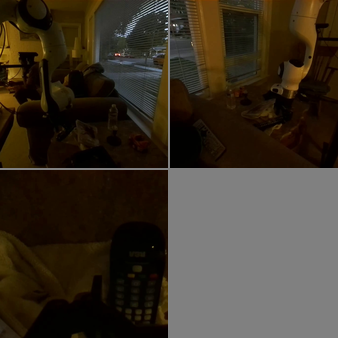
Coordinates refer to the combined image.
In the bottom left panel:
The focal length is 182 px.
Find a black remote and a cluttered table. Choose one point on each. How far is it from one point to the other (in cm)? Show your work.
Black remote: at (137, 244), depth ≈ 15.3 cm
Cluttered table: at (66, 205), depth ≈ 18.5 cm
Difference in the image plane ≈ 7.9 cm
Depth difference = 18.5 - 15.3 = 3.2 cm
Straight-line distance = √(difference in the image plane² + depth difference²) = √(7.9² + 3.2²) = 8.5 cm
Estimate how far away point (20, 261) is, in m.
0.195
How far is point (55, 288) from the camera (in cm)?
18.0
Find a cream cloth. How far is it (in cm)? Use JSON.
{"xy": [20, 269], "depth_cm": 19.5}
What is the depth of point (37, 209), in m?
0.189
